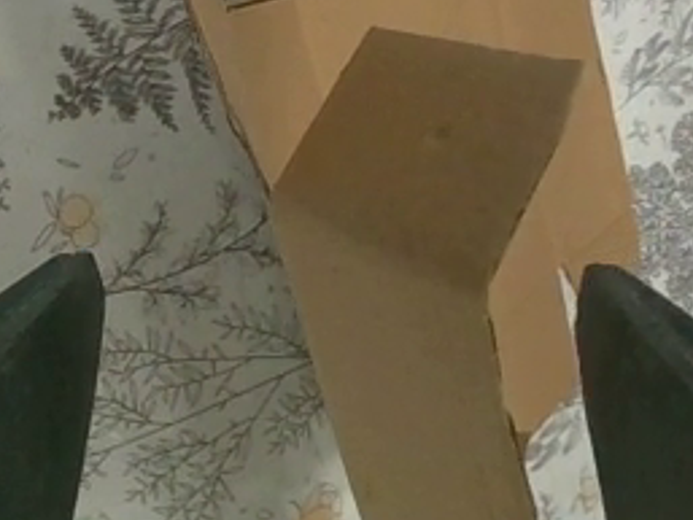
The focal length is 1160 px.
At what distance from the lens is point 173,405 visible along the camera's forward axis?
1.178 ft

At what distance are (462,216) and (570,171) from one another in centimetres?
28.6

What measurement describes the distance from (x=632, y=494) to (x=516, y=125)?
72mm

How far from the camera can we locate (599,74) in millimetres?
458

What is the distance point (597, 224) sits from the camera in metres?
0.465

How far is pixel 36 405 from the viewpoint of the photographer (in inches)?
4.80

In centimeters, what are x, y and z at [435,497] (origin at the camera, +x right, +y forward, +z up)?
(1.6, 21.4, -4.2)

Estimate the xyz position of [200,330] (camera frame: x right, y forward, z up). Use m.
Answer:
(-0.045, 0.363, -0.021)

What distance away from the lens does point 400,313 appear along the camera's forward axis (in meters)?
0.188

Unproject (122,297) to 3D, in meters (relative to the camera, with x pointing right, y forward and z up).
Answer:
(-0.066, 0.346, -0.010)

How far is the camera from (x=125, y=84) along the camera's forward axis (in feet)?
1.115

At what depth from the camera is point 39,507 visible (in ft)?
0.406

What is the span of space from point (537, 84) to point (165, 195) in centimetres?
19.0

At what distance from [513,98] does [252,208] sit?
0.196 meters

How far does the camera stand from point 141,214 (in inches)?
13.65

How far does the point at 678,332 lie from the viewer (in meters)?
0.118

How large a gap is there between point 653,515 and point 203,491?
0.872ft
